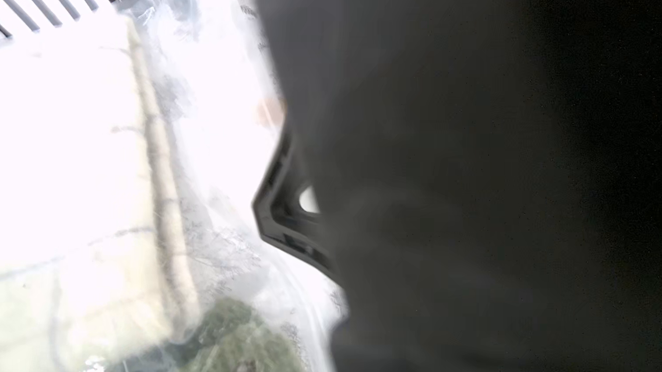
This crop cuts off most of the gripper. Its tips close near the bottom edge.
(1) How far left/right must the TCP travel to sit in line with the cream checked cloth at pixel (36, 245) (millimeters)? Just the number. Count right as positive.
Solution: -136
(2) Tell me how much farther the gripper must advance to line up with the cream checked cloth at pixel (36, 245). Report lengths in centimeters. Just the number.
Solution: 5.9
